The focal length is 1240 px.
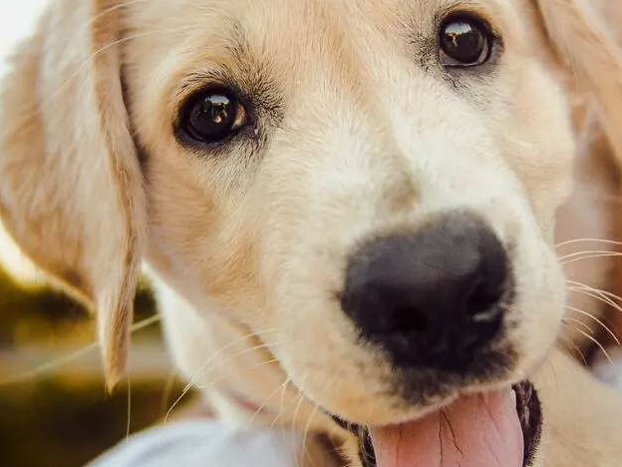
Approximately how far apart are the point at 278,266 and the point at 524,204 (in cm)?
48

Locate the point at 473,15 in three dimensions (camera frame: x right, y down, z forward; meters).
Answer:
(0.35, -0.46, 2.59)

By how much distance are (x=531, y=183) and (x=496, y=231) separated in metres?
0.38

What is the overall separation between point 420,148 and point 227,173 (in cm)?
51

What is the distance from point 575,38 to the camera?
2508 millimetres

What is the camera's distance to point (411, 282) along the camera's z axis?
6.85 feet

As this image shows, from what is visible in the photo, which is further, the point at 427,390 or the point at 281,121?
the point at 281,121

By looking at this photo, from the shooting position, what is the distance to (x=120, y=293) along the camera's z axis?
2678mm

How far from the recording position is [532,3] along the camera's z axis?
9.06 ft

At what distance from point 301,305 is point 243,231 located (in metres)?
0.33

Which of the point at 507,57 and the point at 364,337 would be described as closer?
the point at 364,337

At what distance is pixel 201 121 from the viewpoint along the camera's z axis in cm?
268

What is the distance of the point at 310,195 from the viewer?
232cm

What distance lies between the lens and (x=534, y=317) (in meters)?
2.14

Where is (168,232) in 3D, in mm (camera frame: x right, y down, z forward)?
(-310, -6, 2798)

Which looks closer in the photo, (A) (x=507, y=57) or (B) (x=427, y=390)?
(B) (x=427, y=390)

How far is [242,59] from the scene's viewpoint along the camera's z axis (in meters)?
2.57

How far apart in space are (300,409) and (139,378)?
53.6 ft

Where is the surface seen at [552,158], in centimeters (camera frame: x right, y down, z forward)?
(50, -15, 251)

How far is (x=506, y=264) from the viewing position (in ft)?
6.91

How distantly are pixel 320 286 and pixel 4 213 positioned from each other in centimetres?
108
